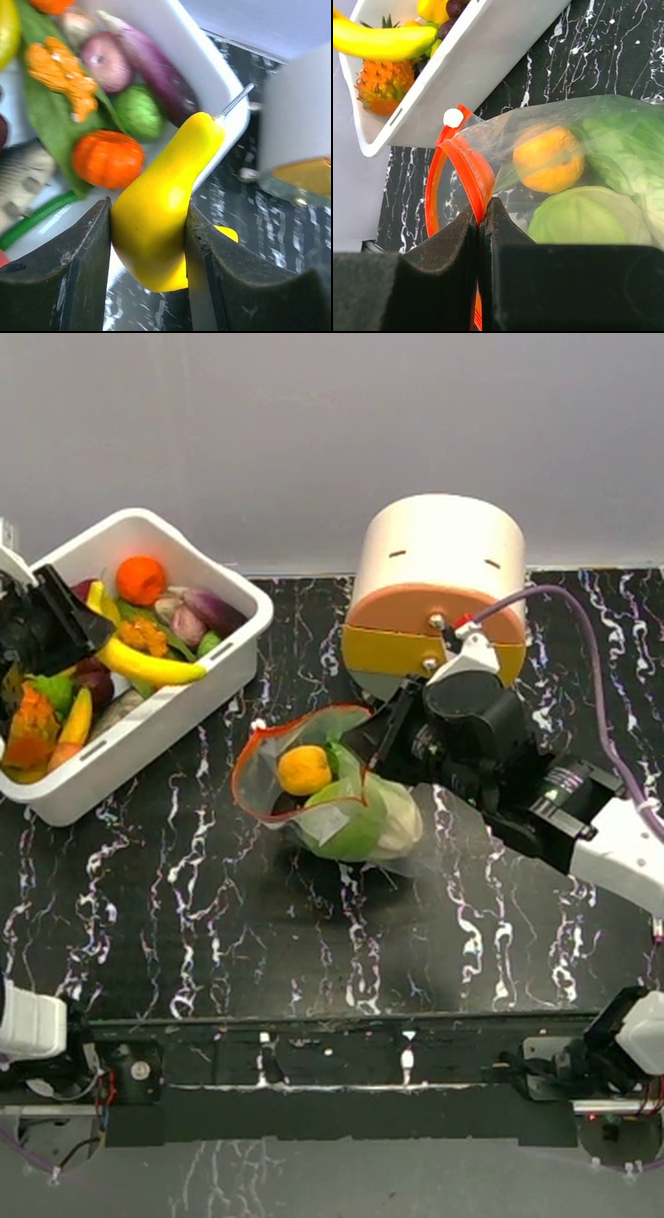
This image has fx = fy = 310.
Measured from the camera, the banana @ 163,195 is 4.7 inches away.
Of the pair the spot at pixel 272,113 and the pumpkin @ 108,157, the one farther out is the spot at pixel 272,113.
The spot at pixel 69,291 lies at roughly 2.8 inches from the camera.
The spot at pixel 168,250 sits 5.0 inches from the camera.
From the spot at pixel 272,113 to the banana @ 163,195 it is 15.8 inches.
The camera depth at the spot at pixel 163,152 is 4.9 inches.
The spot at pixel 310,83 has a depth from the camera of 16.6 inches.
The depth of the spot at pixel 191,9 is 20.8 inches.
